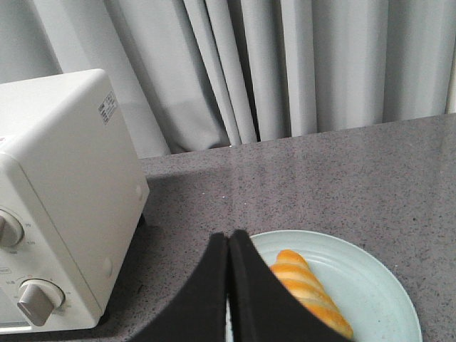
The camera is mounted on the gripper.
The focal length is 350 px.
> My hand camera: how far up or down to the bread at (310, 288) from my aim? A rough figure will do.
5 in down
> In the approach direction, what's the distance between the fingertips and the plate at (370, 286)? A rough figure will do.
7 in
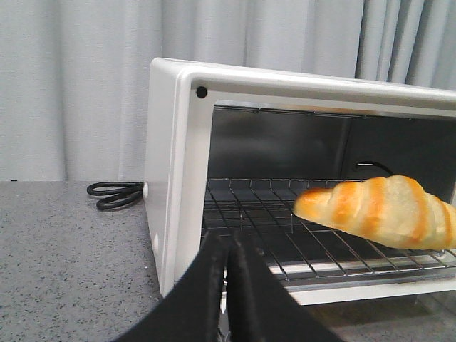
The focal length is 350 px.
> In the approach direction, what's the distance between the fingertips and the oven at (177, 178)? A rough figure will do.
5 in
